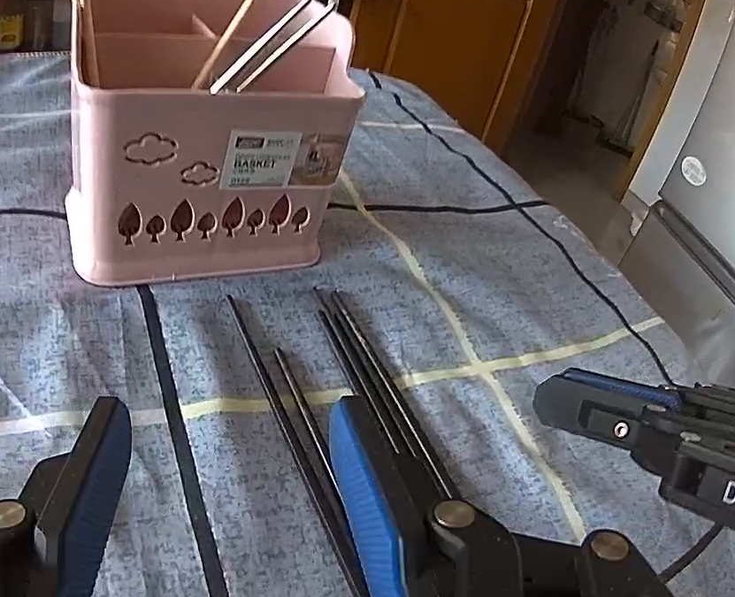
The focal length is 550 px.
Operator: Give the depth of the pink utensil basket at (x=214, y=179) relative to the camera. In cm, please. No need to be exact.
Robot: 26 cm
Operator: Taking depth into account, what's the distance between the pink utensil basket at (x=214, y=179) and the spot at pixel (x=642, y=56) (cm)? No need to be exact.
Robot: 407 cm
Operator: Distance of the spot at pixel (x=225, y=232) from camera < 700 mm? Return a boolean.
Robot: true
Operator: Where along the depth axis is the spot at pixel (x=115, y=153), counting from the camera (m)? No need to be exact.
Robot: 0.22 m
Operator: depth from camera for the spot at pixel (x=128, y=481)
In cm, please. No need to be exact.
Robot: 19 cm
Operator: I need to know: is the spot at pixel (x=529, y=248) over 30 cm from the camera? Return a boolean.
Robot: true
